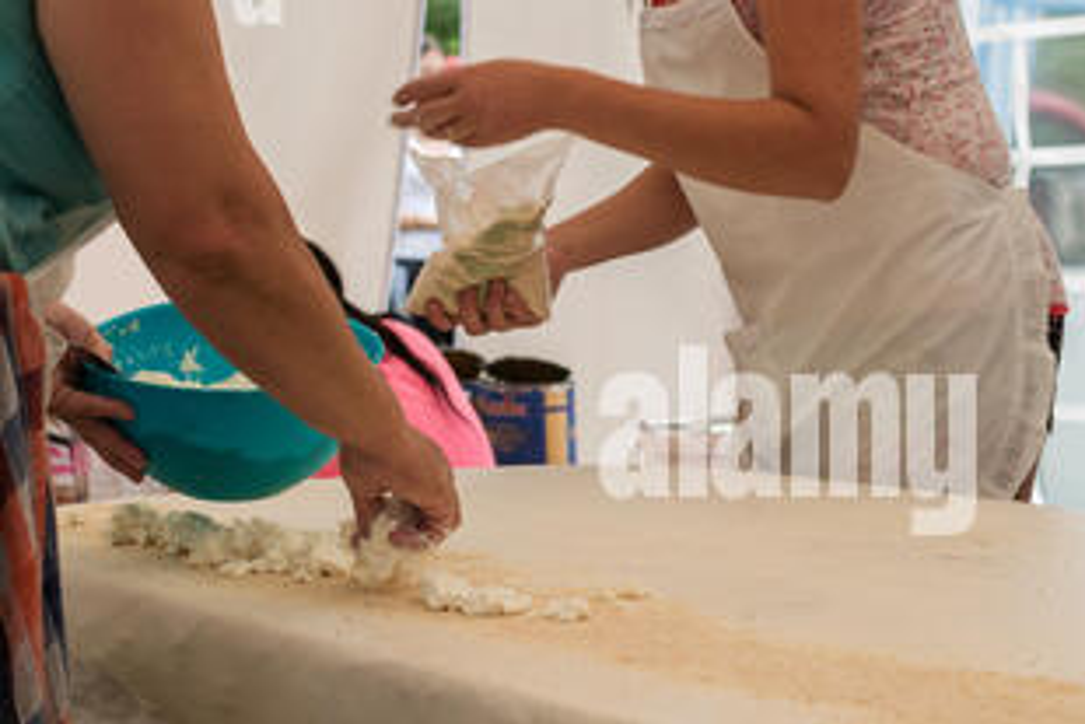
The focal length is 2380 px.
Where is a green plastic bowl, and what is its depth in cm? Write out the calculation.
Location: (208, 414)
Edge pixels: (99, 330), (320, 470)
Apparent size = sqrt((320 - 99)**2 + (470 - 330)**2) = 262 px
Actual size ~ 24.0 cm
Distance = focal length * actual size / apparent size = 2380 * 24.0 / 262 = 218.0 cm
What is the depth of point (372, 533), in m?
2.058
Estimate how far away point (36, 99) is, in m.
1.819
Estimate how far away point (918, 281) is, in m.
2.713
